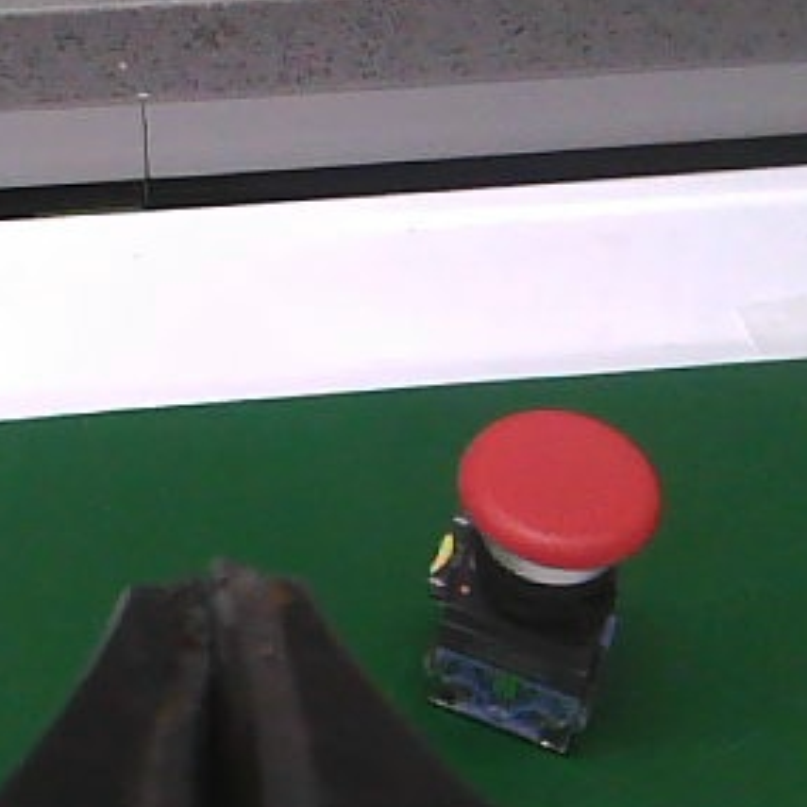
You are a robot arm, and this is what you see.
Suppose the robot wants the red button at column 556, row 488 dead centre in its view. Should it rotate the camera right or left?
right
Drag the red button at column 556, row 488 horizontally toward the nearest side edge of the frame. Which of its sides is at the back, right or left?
left
